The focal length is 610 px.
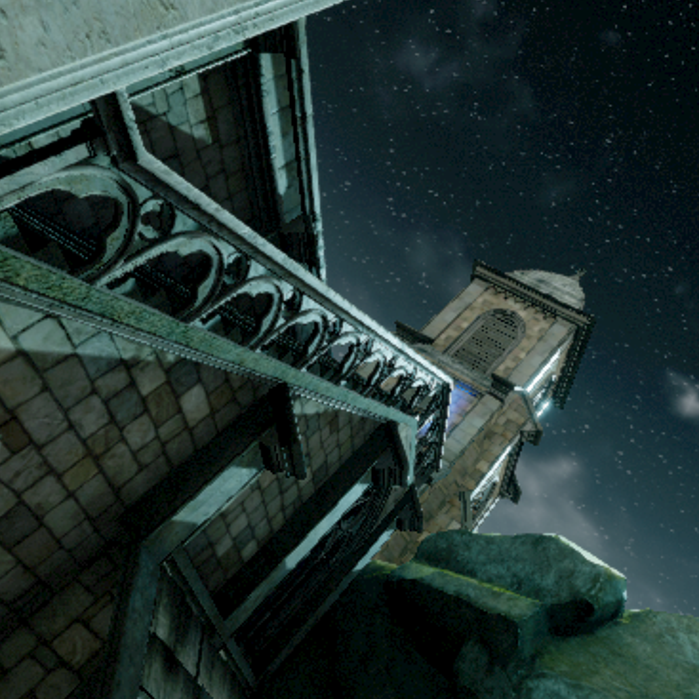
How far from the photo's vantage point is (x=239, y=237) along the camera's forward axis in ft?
20.0

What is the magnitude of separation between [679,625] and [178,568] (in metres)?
8.09

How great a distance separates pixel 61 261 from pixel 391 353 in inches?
230

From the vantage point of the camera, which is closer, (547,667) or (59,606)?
(59,606)

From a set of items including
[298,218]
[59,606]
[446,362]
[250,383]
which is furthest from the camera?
[446,362]

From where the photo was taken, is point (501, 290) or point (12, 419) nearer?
point (12, 419)

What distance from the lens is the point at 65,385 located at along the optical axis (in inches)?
217

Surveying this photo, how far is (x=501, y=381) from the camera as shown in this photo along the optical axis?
20.5 m

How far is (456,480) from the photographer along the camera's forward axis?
756 inches

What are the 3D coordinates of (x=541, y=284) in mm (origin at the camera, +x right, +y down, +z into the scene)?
(8849, -2851, 27235)

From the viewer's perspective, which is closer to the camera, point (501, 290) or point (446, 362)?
point (446, 362)

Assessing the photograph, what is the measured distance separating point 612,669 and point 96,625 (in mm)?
7408

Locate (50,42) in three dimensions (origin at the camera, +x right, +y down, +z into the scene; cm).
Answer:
(-137, -142, 328)

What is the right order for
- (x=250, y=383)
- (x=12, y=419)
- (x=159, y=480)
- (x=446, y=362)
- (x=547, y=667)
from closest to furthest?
(x=12, y=419)
(x=159, y=480)
(x=250, y=383)
(x=547, y=667)
(x=446, y=362)

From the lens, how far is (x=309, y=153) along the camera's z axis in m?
9.89

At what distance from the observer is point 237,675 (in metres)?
10.4

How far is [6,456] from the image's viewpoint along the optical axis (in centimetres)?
536

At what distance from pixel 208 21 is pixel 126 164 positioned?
4.51 ft

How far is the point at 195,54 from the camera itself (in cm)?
434

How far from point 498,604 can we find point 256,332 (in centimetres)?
621

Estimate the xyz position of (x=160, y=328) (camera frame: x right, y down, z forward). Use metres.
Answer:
(-1.64, -0.15, 5.77)

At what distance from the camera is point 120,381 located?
5.97 meters

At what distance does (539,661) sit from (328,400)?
17.6ft
